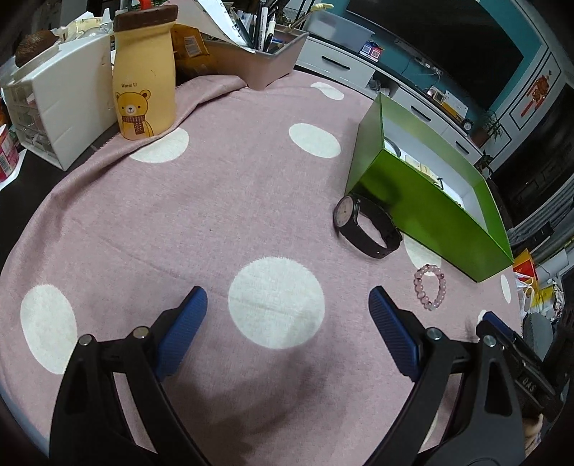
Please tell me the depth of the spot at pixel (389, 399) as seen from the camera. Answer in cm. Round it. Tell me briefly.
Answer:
13 cm or so.
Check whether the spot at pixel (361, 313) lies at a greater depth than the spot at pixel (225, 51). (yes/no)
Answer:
no
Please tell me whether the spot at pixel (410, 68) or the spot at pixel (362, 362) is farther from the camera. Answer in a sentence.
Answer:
The spot at pixel (410, 68) lies farther out.
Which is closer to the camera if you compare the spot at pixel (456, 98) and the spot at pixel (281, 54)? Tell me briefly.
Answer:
the spot at pixel (281, 54)
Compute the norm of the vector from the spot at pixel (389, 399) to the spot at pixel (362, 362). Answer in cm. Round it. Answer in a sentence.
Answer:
That's roughly 5 cm.
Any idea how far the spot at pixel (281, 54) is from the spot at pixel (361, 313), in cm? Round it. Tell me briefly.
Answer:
Roughly 36 cm in a straight line.
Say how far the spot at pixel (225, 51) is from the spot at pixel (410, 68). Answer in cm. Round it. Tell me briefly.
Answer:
Best guess: 204 cm.
